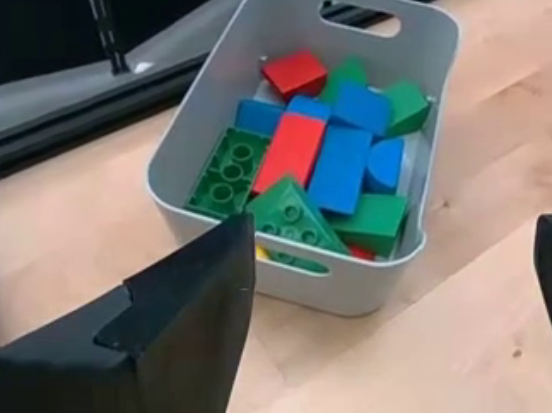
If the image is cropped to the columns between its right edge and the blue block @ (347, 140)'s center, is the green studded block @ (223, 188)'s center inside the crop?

no

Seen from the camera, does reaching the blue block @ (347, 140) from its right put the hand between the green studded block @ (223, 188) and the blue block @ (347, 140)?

no

